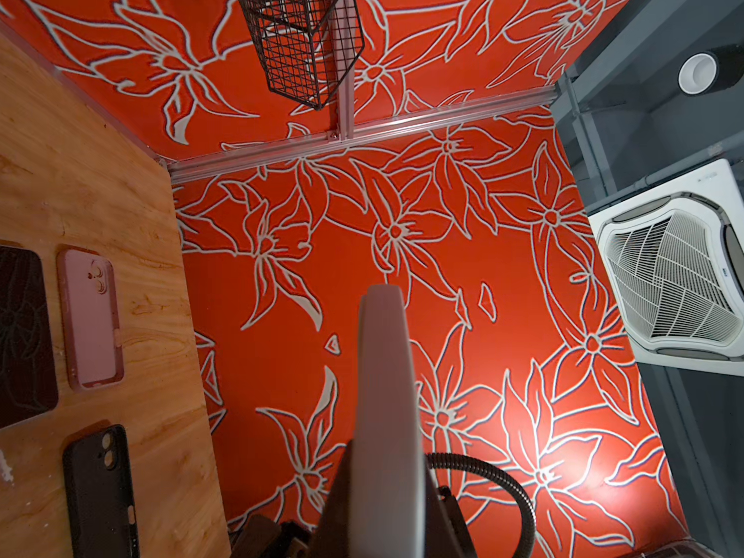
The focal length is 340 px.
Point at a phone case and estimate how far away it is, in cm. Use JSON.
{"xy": [88, 289], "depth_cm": 40.0}
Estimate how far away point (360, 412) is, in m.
0.069
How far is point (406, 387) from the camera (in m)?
0.071
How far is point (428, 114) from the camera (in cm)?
82.2
